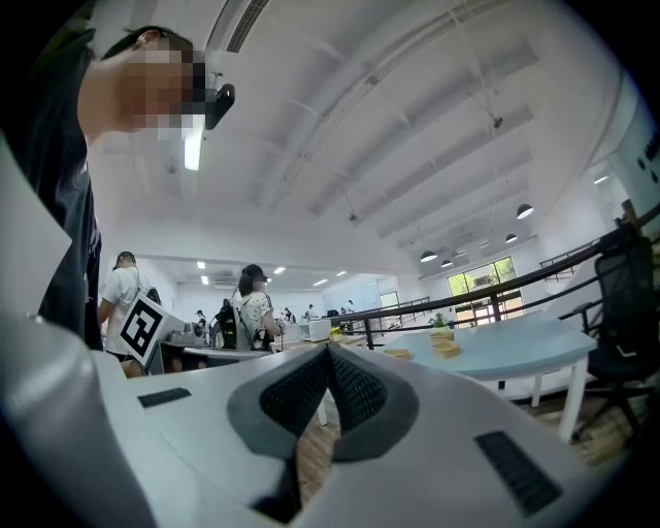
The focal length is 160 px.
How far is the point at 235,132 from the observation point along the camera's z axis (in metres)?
1.579

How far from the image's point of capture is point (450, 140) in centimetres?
212.7

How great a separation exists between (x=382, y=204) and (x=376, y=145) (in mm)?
1768

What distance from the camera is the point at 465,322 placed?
41.61 inches

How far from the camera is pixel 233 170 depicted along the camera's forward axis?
84.59 inches

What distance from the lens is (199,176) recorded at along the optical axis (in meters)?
1.986

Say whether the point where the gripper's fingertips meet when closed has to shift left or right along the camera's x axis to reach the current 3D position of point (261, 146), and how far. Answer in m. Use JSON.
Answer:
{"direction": "left", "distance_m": 1.004}

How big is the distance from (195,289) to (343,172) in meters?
6.326

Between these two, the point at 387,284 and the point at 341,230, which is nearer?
the point at 341,230

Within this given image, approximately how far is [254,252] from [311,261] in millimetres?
1253

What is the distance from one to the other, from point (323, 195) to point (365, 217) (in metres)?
1.564

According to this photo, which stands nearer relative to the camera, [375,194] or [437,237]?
[375,194]

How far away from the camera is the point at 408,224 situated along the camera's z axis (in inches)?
183.58

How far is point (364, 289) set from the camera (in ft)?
19.407

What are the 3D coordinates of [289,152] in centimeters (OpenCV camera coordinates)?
(-57.6, -169.5, 196.2)

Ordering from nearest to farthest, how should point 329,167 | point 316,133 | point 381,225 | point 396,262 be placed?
point 316,133
point 329,167
point 381,225
point 396,262

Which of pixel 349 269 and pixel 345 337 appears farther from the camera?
pixel 349 269

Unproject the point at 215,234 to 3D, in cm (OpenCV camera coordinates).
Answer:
(-200.8, -56.8, 237.9)

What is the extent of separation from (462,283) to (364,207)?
5237 millimetres

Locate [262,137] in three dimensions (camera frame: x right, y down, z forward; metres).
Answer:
(-0.956, -1.877, 1.780)

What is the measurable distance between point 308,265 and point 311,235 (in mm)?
778

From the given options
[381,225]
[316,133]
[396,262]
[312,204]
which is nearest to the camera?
[316,133]

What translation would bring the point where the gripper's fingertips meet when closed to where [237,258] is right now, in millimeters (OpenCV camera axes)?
(-1583, -198, 2401)

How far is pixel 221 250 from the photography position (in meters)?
2.376

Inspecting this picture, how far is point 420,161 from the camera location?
2.700 metres

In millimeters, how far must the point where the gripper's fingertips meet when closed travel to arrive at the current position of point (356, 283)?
6131

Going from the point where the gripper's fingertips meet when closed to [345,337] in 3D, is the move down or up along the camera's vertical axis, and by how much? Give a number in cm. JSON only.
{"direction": "down", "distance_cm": 82.6}
